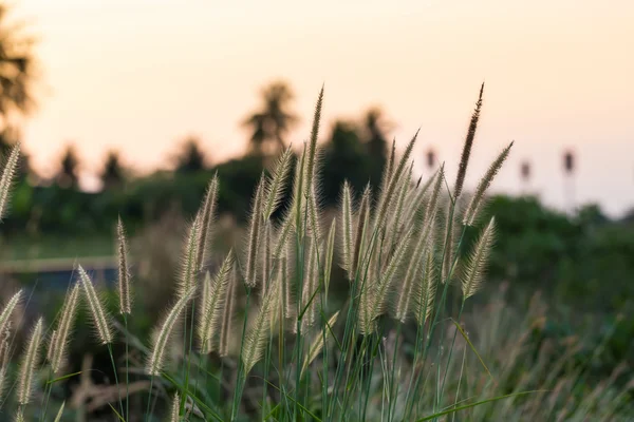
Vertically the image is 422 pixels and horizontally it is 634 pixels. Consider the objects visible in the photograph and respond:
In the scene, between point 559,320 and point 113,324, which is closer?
point 113,324

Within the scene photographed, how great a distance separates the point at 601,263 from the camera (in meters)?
11.8

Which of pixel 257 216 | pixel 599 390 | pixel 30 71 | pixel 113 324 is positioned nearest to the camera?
pixel 257 216

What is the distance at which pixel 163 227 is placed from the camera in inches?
413

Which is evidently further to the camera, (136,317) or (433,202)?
(136,317)

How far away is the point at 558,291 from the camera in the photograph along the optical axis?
33.3 feet

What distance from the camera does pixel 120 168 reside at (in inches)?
2564

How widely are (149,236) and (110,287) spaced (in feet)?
3.53

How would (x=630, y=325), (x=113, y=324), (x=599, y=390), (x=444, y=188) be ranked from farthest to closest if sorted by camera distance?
1. (x=630, y=325)
2. (x=599, y=390)
3. (x=113, y=324)
4. (x=444, y=188)

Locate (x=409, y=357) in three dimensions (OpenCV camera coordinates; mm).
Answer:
(659, 1043, 6488)

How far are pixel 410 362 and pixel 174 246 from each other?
3700 mm

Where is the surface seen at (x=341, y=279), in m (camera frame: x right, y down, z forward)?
(0.26, 0.71, 9.43)

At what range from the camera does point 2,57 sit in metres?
33.2

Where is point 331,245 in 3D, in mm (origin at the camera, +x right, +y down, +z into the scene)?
(39, 93, 2465)

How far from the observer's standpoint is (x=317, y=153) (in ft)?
7.50

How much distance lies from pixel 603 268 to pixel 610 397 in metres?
6.15

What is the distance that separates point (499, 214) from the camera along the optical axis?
45.4 feet

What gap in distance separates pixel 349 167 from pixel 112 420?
4098cm

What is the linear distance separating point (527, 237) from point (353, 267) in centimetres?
1075

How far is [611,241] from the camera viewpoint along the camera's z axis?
15906 mm

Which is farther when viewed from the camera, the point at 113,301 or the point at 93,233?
the point at 93,233

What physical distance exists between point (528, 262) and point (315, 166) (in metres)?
10.2

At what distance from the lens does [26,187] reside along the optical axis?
28469 millimetres
